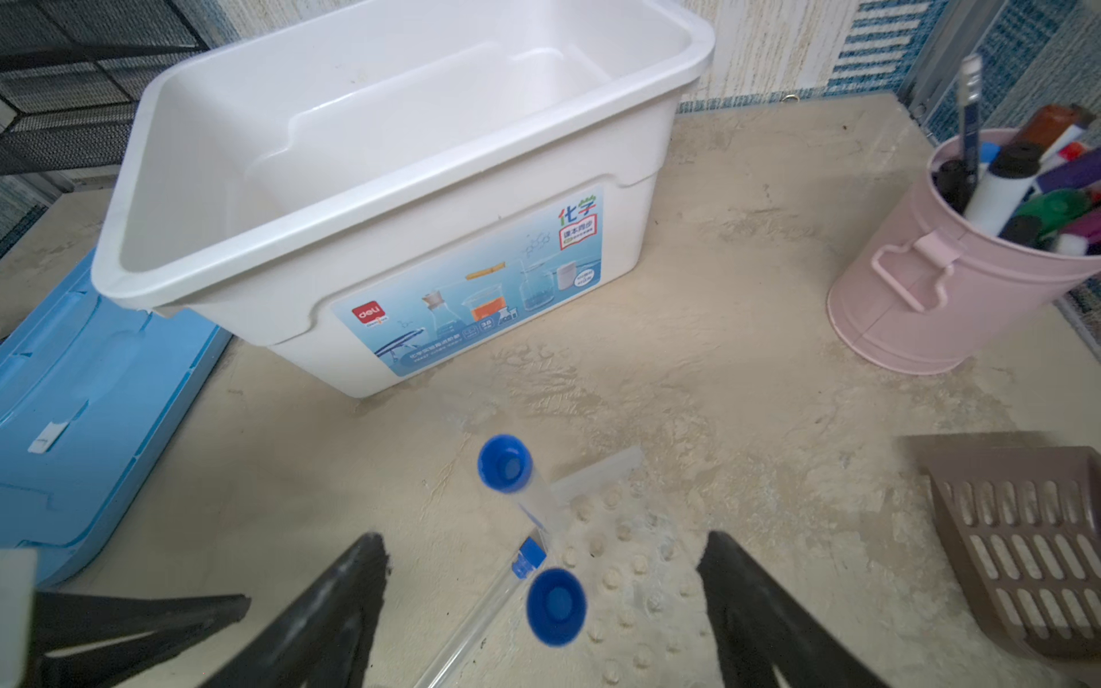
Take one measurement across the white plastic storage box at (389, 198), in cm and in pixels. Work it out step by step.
True size ≈ 31.0 cm
Edges: (112, 198), (650, 198)
Size in pixels = 650 − 112 = 538 px
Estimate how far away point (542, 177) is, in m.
0.217
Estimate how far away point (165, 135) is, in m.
0.248
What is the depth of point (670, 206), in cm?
38.8
